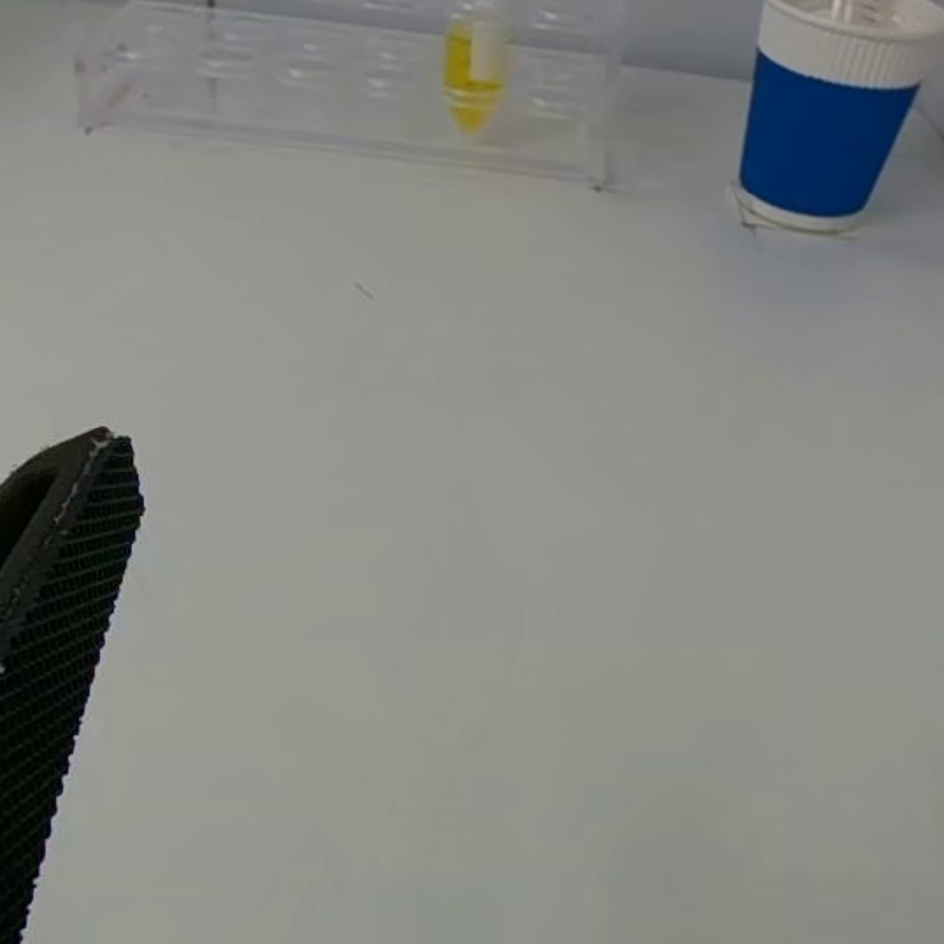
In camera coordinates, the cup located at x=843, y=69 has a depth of 45.5 cm.
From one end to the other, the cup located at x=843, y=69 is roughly 9.0 cm.
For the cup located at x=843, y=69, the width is 6.3 cm.
